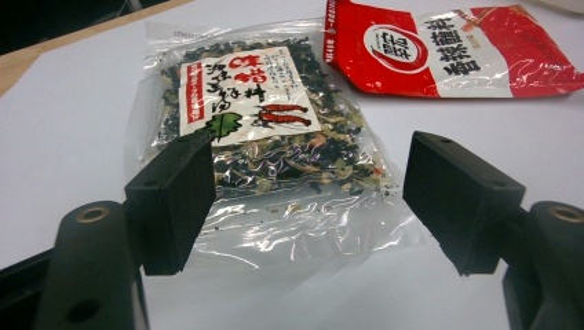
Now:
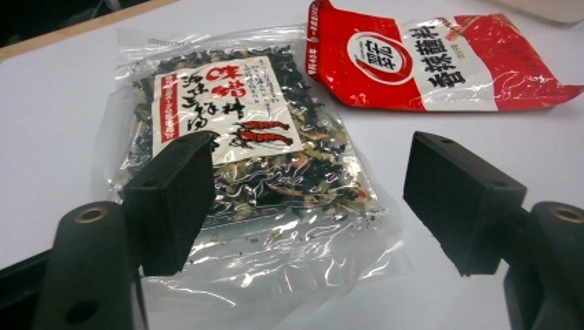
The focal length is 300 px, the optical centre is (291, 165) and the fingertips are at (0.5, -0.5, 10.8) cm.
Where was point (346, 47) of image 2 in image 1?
[362, 38]
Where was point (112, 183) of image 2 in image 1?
[142, 159]
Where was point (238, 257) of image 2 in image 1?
[260, 225]
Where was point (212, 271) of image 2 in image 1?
[236, 237]
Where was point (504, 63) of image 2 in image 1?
[520, 52]
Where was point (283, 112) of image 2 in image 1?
[301, 96]
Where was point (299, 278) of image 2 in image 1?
[317, 245]
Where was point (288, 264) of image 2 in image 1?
[307, 233]
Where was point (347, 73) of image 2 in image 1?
[363, 63]
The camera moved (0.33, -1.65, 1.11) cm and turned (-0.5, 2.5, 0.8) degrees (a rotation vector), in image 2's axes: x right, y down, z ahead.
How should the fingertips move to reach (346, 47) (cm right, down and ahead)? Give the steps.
In image 1: (362, 38)
Lens distortion: small
Corrected for the turn = (362, 38) rotated by (0.5, -2.5, -0.8) degrees = (347, 35)
Shift in y = 35 - 47 = -12 px
Pixels from centre = 35 - 165 = -130 px
Depth = (focal length × move down - pixels from centre × move ahead) / shift = (300 × (-1.65) - (-130) × 1.11) / (-12) = (-495 - (-144.3)) / (-12) = -350.7 / (-12) = 29.2 cm
Right of the camera = (x - centre x) × depth / focal length = (346 - 291) × 29.2 / 300 = 5.4 cm
Down from the camera = (y - centre y) × depth / focal length = (47 - 165) × 29.2 / 300 = -11.5 cm
From the fingertips = (right, down, depth) - fingertips = (5.4, -11.5, 29.2) - (0.5, -0.5, 10.8) = (4.9, -11.0, 18.4) cm
Between the fingers? no
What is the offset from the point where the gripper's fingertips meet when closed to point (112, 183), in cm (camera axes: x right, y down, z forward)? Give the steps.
In image 1: (142, 159)
Lens distortion: small
Corrected for the turn = (142, 159) rotated by (0.5, -2.5, -0.8) degrees = (125, 158)
Shift in y = 158 - 183 = -25 px
Pixels from centre = 158 - 165 = -7 px
Depth = (focal length × move down - pixels from centre × move ahead) / shift = (300 × (-1.65) - (-7) × 1.11) / (-25) = (-495 - (-7.77)) / (-25) = -487.23 / (-25) = 19.5 cm
Right of the camera ≈ -11.8 cm
Down from the camera ≈ 1.2 cm
From the fingertips = (right, down, depth) - fingertips = (-11.8, 1.2, 19.5) - (0.5, -0.5, 10.8) = (-12.3, 1.7, 8.7) cm
Between the fingers? no
